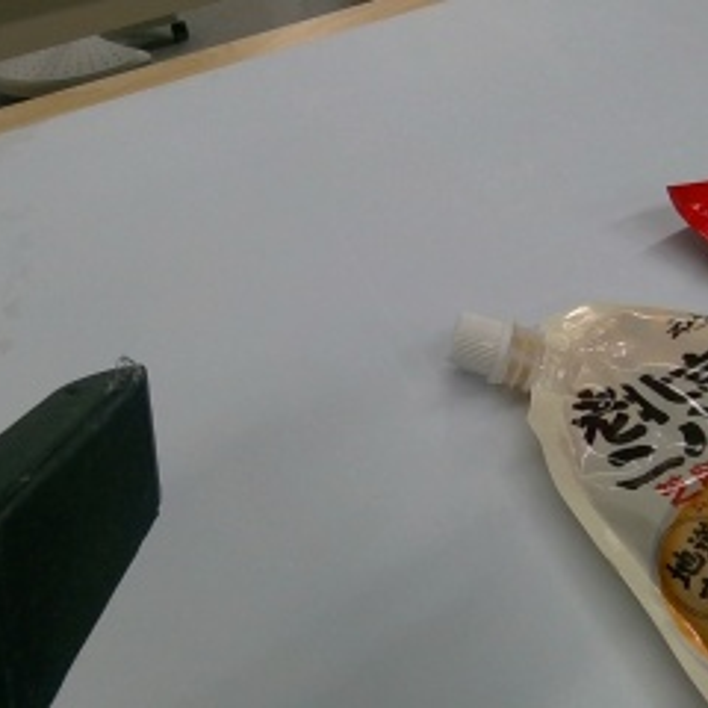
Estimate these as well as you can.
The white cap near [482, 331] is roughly 0.7 inches across.
